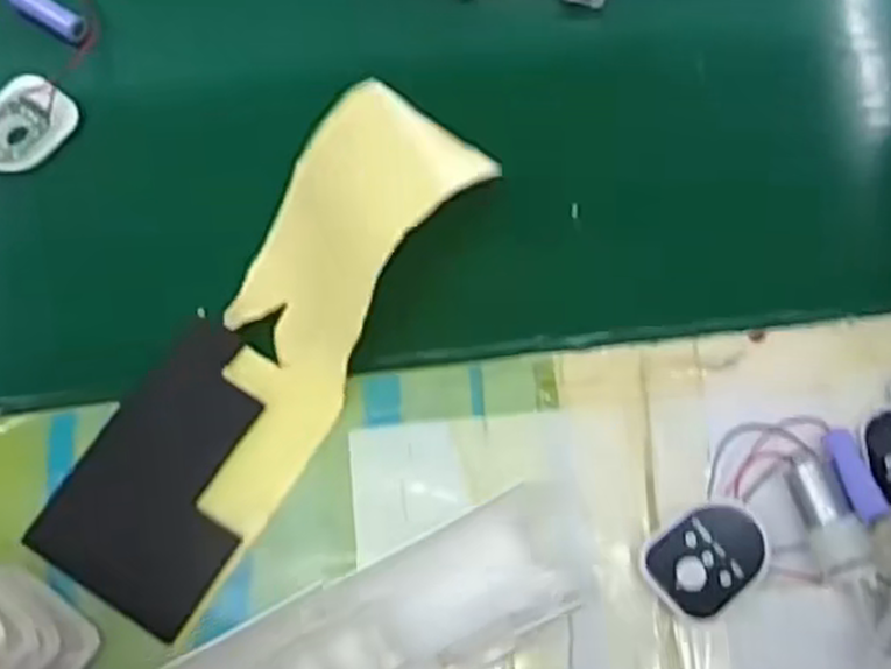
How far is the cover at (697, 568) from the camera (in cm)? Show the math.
Endpoints: (662, 599), (751, 514)
Actual span ≈ 5.8 cm
Span in the image = √((751 − 662)² + (599 − 514)²) = 123 px
Focal length ≈ 920 px
Depth = focal length × actual span ÷ span in the image = 920 × 5.8 ÷ 123 = 43.4 cm
